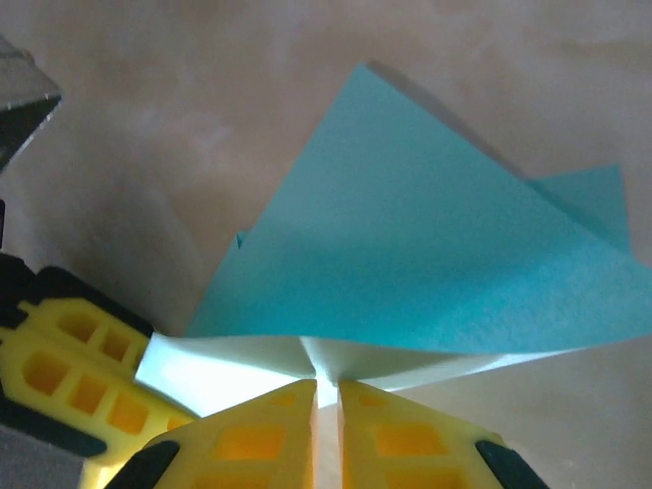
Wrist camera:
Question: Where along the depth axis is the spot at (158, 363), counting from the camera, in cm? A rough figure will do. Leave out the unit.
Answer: 11

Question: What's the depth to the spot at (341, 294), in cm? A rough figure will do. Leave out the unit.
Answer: 11

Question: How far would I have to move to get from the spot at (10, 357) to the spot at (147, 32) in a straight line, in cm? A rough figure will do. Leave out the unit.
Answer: 10

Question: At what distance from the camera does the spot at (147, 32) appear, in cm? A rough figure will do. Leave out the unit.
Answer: 13

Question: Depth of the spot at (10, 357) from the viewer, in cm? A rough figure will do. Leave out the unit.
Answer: 10

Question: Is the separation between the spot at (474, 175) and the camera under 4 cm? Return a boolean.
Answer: False

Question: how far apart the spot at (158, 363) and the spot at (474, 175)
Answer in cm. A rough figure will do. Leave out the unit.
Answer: 10

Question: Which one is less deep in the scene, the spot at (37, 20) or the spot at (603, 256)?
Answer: spot at (603, 256)

